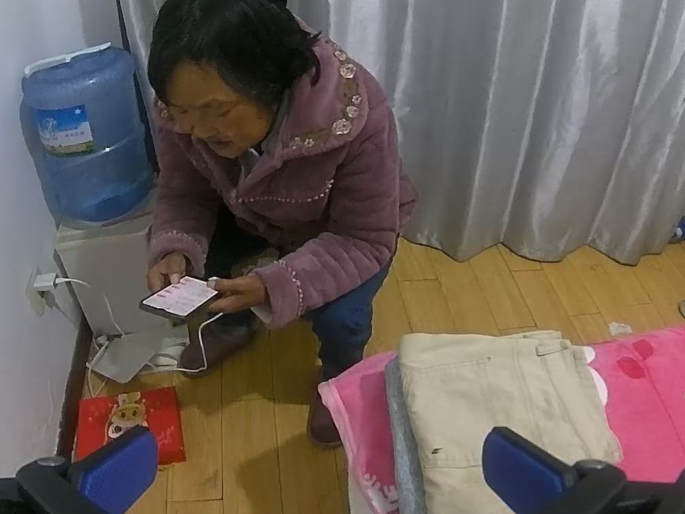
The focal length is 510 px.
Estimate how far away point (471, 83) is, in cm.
116.3
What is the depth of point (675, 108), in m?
1.177
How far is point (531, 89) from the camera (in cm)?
118.8
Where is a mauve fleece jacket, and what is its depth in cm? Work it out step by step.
Position in the image: (328, 193)
Edges: (150, 240), (397, 144)
Apparent size = sqrt((397 - 150)^2 + (240 - 144)^2) = 265 px
Actual size ≈ 43.2 cm
Distance from the camera = focal length * actual size / apparent size = 510 * 43.2 / 265 = 83.1 cm
